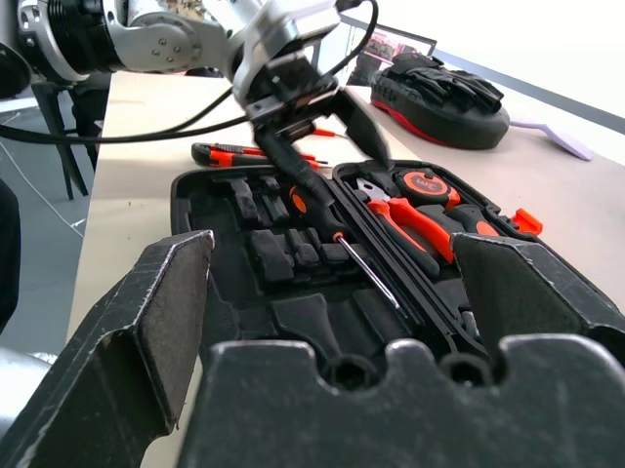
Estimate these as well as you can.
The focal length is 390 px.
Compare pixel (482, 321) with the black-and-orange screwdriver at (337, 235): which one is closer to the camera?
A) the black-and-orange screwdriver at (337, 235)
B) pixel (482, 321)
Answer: B)
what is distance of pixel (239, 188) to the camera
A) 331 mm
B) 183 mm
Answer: A)
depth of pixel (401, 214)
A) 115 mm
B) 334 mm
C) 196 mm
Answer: B)
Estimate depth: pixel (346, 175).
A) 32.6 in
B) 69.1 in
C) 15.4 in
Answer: C)
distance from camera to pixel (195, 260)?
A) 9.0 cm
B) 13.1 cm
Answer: A)
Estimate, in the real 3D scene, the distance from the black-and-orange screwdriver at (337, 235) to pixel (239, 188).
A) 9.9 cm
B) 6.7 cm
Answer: A)
